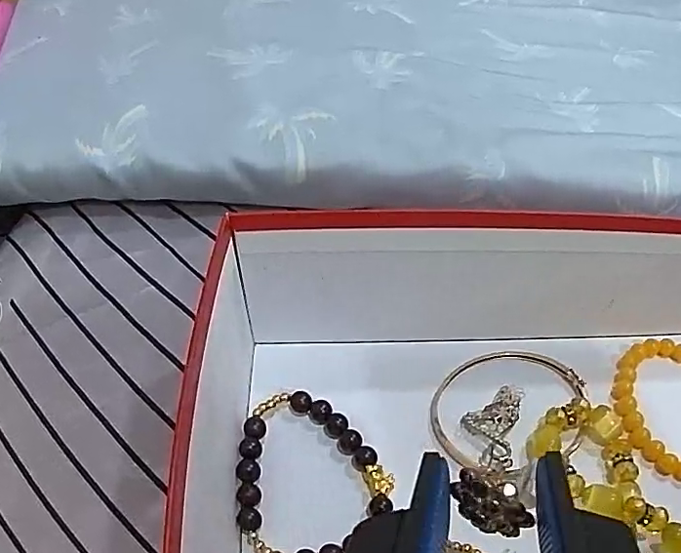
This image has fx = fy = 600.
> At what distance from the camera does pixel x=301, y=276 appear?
About 21.0cm
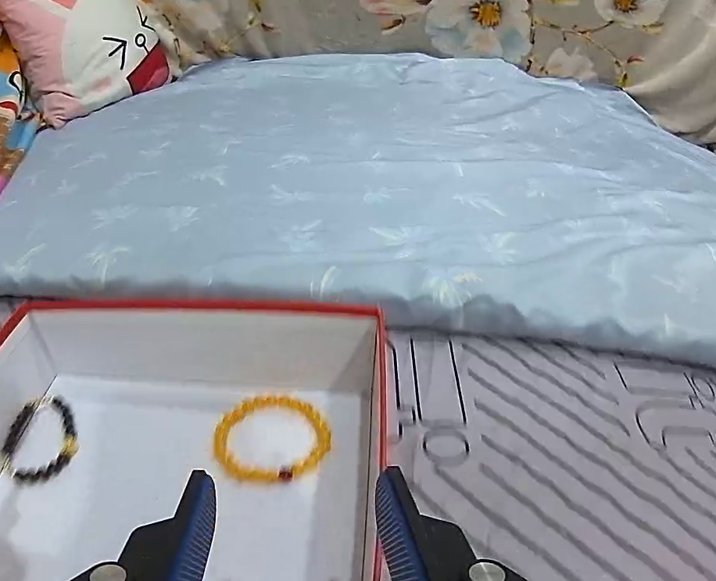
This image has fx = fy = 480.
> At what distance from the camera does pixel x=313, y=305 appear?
About 26.1cm
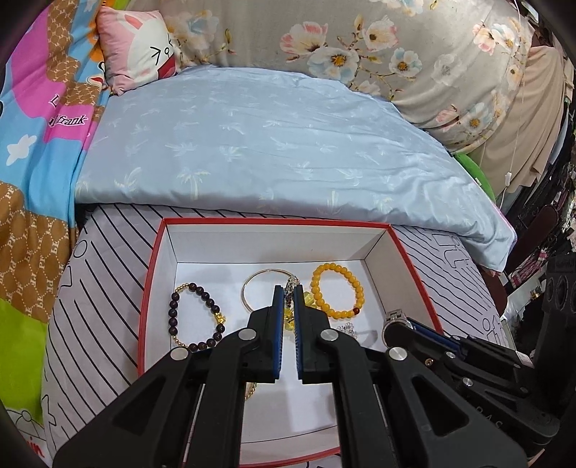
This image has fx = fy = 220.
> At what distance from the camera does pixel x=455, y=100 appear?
About 71.4cm
